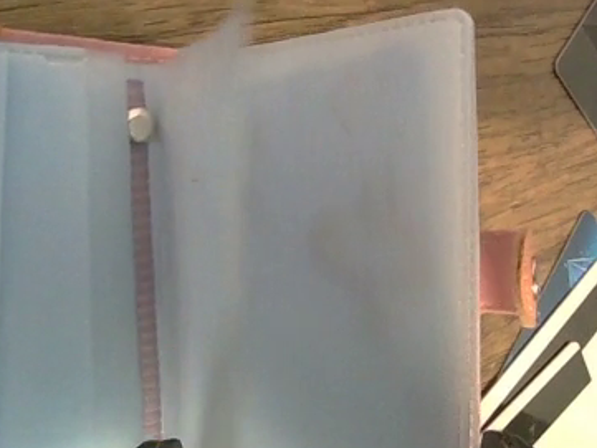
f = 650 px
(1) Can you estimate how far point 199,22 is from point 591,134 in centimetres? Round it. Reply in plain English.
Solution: Just about 13cm.
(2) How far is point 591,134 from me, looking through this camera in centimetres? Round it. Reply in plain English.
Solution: The camera is 20cm from point 591,134.
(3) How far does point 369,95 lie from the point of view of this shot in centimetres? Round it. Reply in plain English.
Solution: About 10cm from the camera.
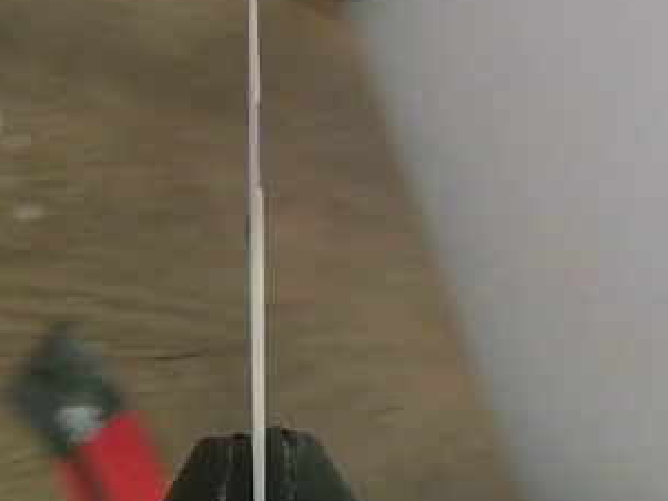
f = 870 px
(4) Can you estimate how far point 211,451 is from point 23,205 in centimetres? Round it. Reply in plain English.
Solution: Just about 32cm.
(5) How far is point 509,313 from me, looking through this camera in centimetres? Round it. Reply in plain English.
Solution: The camera is 83cm from point 509,313.
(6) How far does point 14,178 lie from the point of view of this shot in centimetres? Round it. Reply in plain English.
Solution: About 38cm from the camera.
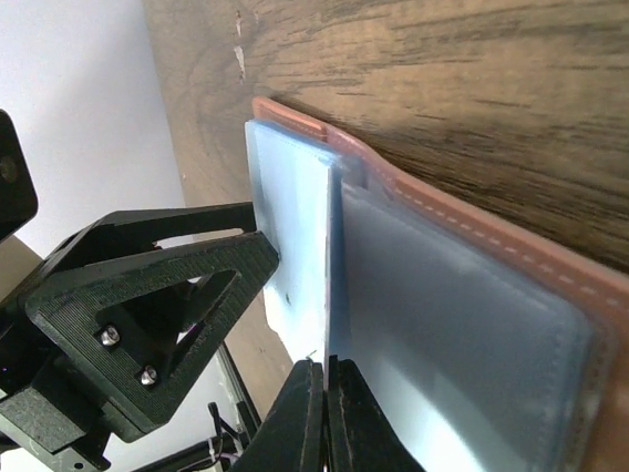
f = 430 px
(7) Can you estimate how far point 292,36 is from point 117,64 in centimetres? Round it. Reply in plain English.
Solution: Just about 47cm.
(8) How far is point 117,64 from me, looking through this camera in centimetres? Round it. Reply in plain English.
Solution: The camera is 52cm from point 117,64.
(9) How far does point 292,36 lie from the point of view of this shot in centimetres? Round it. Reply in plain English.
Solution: About 13cm from the camera.
